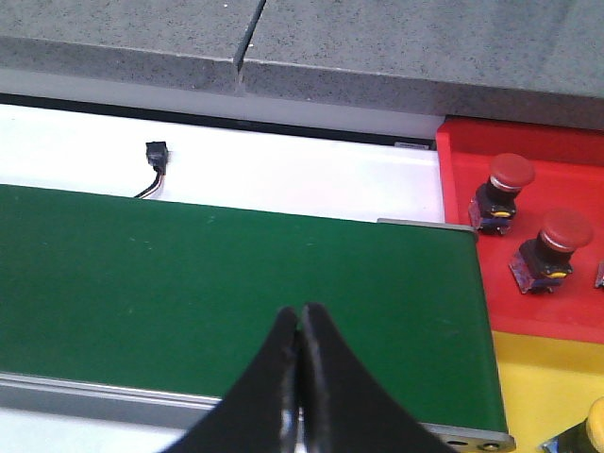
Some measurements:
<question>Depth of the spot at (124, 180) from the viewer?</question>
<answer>Roughly 483 mm</answer>
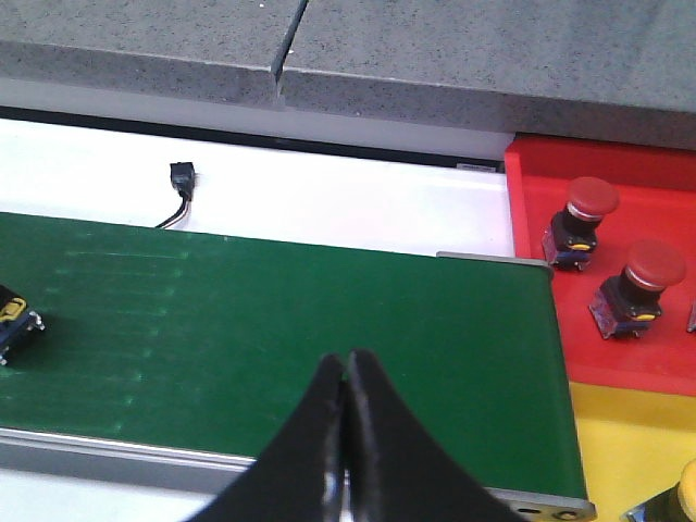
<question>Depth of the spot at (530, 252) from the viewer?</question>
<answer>Roughly 421 mm</answer>
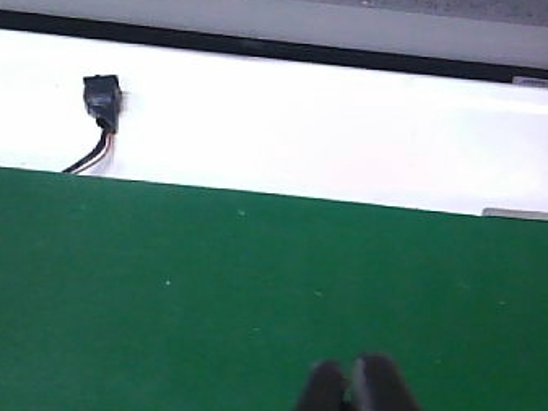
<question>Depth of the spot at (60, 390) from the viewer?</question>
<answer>Roughly 314 mm</answer>
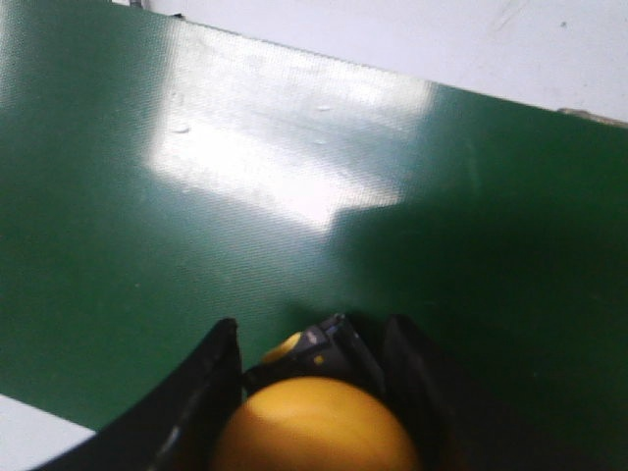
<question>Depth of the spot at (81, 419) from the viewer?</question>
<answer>Roughly 175 mm</answer>
